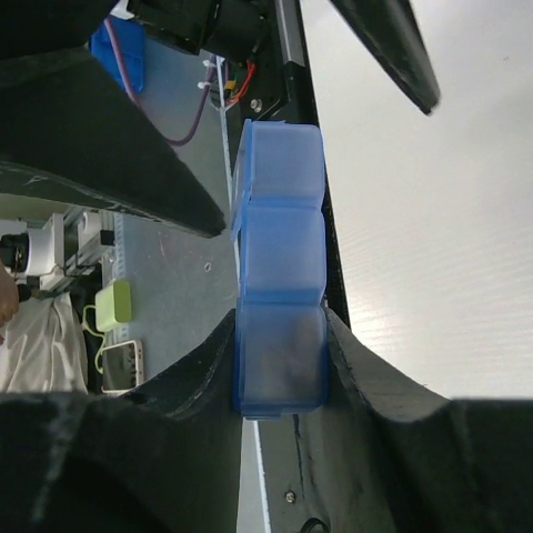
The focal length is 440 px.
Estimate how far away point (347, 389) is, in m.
0.08
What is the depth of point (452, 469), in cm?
3.6
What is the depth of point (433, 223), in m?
0.32
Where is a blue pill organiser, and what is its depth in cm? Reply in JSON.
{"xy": [279, 172], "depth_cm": 12.5}
